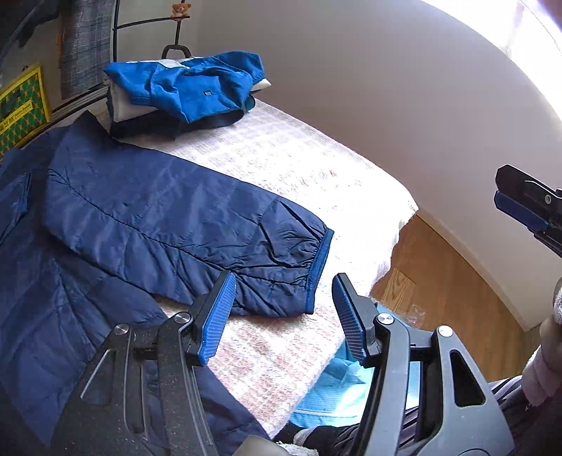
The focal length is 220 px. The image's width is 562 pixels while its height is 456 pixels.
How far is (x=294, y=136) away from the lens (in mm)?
388

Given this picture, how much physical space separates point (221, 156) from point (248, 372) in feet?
0.89

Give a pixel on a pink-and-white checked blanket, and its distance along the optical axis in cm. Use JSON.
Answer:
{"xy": [299, 158], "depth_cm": 34.4}

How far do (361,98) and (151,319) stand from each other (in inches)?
37.84

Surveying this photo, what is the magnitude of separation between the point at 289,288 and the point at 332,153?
0.29 meters

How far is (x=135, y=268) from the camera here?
0.487ft

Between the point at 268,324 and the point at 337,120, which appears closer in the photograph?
the point at 268,324

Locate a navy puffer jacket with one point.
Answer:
(116, 210)

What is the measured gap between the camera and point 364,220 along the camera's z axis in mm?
286

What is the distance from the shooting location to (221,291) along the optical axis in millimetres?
100

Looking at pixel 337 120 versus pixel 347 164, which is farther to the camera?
pixel 337 120

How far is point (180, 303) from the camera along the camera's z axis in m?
0.15

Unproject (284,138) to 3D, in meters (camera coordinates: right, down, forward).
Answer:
(0.006, -0.151, 0.373)

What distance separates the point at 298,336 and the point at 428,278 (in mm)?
714

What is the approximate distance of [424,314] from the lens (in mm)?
543

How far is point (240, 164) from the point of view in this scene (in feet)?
0.96

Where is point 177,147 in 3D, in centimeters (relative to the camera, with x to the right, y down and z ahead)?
(-15.4, -11.2, 28.4)

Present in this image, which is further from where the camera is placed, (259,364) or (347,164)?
(347,164)

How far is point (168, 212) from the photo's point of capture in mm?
191
